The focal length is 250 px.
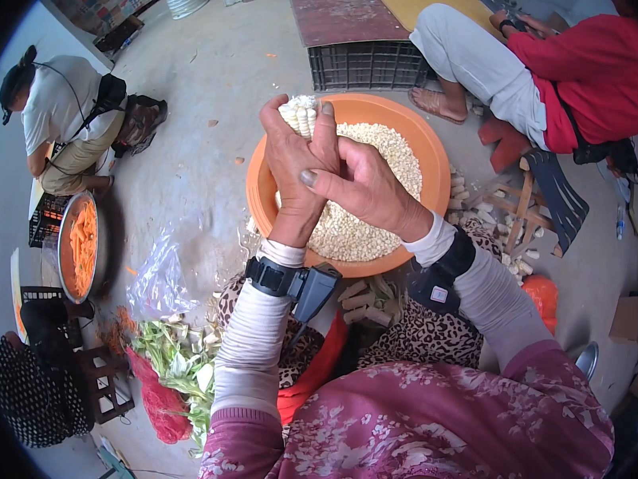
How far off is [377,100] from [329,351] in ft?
2.04

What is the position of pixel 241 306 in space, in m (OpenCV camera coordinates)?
(-0.088, 0.075, 0.258)

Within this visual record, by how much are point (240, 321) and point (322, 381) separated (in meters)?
0.19

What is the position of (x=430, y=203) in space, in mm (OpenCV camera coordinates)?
(293, -95, 598)

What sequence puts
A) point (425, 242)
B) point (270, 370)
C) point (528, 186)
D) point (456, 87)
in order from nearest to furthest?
point (425, 242) → point (270, 370) → point (528, 186) → point (456, 87)

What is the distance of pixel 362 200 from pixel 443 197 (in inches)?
17.17

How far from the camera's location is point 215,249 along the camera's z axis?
0.79m

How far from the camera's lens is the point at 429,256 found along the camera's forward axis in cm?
24.4

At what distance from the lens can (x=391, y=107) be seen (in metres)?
0.58

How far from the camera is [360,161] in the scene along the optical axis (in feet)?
0.71

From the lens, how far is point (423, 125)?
55.6 centimetres

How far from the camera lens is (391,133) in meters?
0.65

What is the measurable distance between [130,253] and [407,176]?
3.692 feet

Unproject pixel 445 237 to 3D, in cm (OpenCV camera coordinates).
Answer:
(12.9, -0.1, 22.8)

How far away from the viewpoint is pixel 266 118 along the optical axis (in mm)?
220

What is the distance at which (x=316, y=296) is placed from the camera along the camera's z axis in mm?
259

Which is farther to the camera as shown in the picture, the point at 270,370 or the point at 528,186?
the point at 528,186

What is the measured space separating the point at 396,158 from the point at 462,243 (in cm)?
49.6

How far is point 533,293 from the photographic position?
585 mm

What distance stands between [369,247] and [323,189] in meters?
0.42

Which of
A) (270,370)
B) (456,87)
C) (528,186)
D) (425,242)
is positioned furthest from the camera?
(456,87)

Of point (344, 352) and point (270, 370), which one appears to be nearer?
point (270, 370)
